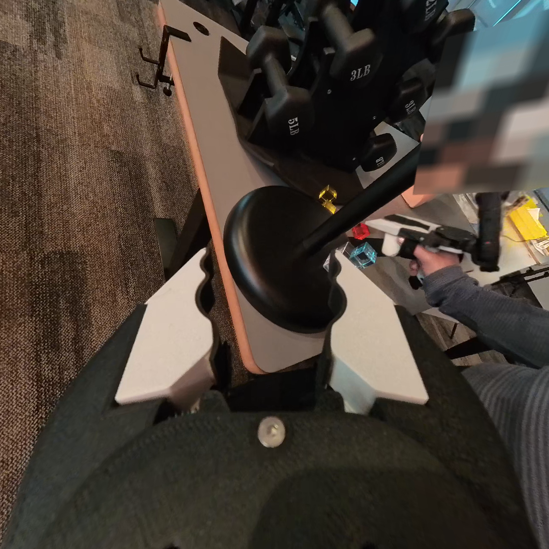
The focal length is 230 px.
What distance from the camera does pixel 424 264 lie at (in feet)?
1.308

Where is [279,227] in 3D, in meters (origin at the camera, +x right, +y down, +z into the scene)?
(0.007, -0.069, 0.334)

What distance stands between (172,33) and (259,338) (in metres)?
0.570

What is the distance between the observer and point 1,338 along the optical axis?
63.9cm

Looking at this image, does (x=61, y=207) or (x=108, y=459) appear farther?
(x=61, y=207)

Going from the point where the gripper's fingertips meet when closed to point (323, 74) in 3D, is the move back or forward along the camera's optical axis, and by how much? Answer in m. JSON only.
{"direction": "forward", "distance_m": 0.192}

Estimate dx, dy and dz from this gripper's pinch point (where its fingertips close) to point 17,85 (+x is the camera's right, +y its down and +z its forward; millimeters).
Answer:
(-1033, -745, 775)

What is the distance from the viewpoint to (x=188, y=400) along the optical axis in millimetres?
65

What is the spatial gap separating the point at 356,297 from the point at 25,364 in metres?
0.943

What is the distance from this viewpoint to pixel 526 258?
5.054ft

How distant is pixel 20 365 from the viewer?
25.07 inches

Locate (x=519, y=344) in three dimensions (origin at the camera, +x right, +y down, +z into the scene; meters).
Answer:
(0.373, 0.106, 0.351)

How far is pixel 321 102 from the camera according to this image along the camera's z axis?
38.7cm

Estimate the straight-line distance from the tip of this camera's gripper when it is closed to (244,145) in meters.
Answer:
0.325

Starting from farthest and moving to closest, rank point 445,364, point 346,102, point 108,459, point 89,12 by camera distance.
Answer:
point 89,12 → point 346,102 → point 445,364 → point 108,459

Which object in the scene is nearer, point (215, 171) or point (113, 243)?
point (215, 171)

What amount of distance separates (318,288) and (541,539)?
10.32 inches

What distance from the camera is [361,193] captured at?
259 mm

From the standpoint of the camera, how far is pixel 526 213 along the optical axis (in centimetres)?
167.9

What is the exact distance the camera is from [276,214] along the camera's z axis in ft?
1.121

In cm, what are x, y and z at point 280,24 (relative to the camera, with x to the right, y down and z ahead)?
(6.7, -286.4, 264.1)

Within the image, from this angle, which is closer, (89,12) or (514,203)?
(89,12)

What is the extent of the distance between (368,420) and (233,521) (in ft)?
0.107

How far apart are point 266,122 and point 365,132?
0.733ft

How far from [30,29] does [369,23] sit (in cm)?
163.0

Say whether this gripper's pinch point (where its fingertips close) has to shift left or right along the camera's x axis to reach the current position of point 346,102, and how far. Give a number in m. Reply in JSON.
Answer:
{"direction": "right", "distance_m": 0.125}

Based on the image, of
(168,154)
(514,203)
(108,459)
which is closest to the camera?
(108,459)
